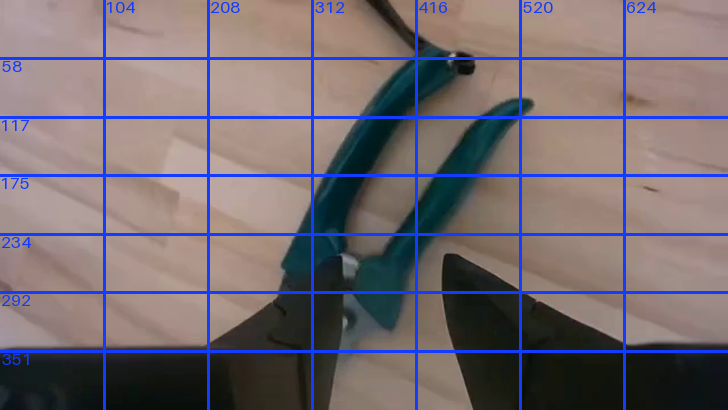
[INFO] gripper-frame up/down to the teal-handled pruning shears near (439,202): 1.3 cm up
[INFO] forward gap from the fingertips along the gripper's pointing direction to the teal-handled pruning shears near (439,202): 2.3 cm
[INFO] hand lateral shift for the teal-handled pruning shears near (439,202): 1.6 cm right
